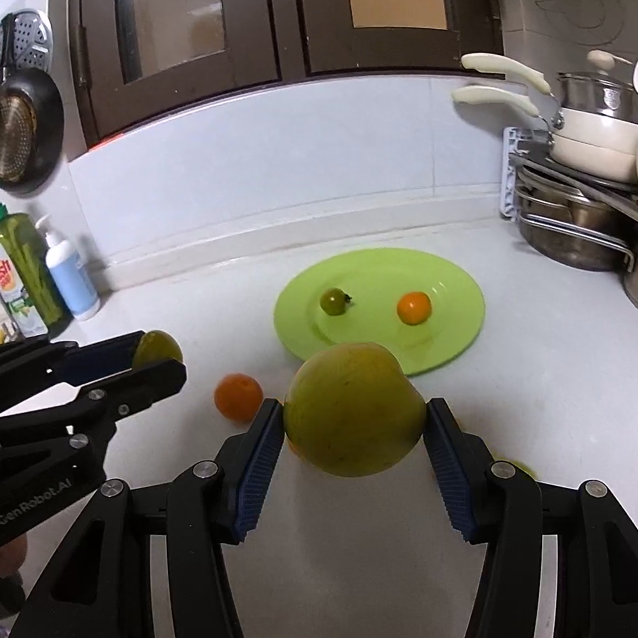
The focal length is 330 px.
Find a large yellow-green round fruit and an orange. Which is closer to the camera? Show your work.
Large yellow-green round fruit: pixel (353, 415), depth ≈ 9.6 cm
Orange: pixel (239, 396), depth ≈ 24.2 cm
Depths: 9.6 < 24.2
Closer: large yellow-green round fruit
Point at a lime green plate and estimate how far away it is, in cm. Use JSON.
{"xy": [374, 276], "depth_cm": 40.6}
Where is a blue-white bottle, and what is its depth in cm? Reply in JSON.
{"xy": [79, 281], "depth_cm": 39.1}
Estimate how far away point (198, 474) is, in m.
0.071
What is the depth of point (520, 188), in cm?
41.8
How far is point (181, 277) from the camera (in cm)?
48.1
